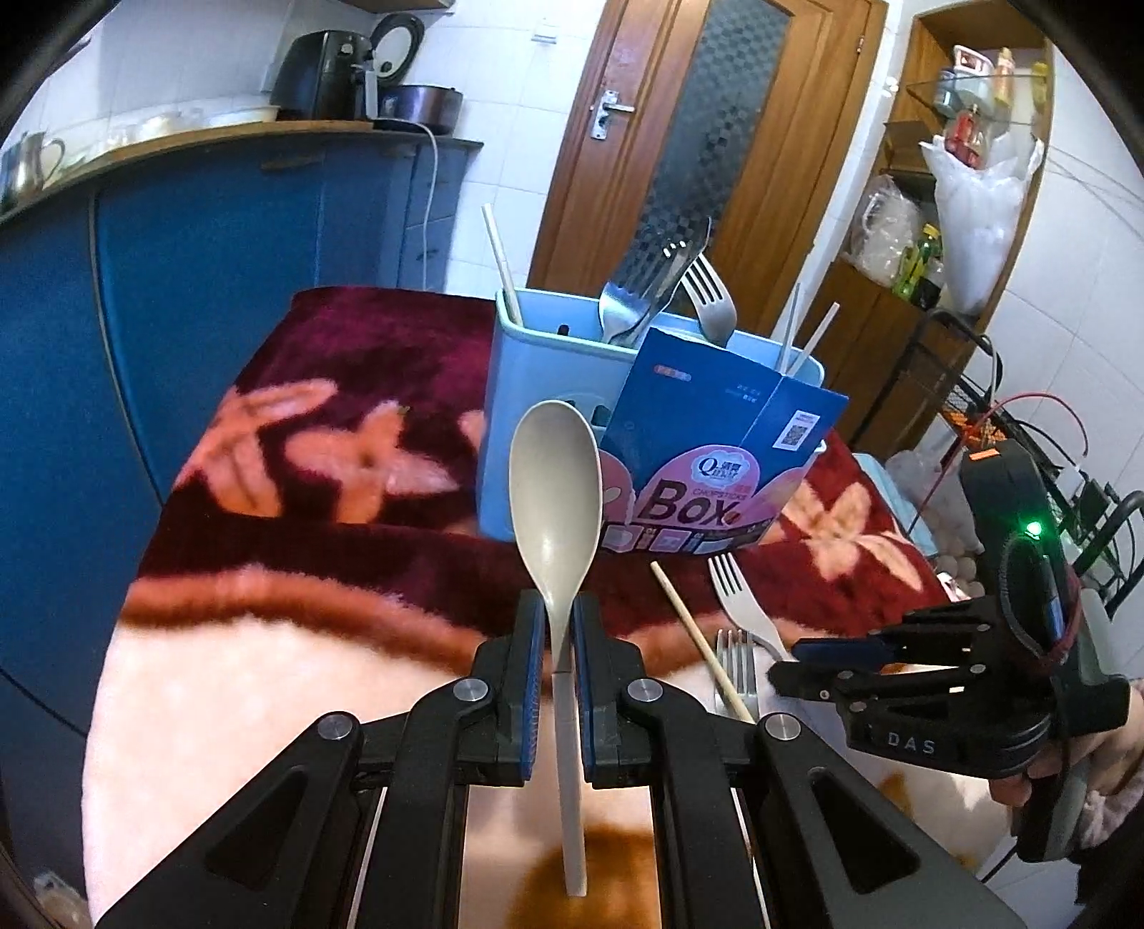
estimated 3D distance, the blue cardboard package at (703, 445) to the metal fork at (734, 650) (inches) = 4.0
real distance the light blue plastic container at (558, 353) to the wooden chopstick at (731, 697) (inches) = 6.5
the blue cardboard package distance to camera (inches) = 7.3
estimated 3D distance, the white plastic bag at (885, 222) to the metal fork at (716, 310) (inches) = 47.3
